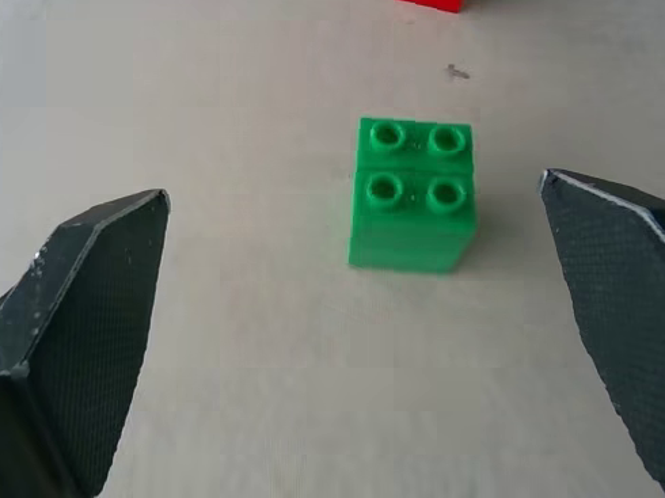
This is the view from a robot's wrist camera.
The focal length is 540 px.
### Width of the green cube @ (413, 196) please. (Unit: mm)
31mm.

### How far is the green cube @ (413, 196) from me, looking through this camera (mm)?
139mm.

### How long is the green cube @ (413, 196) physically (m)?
0.045m.

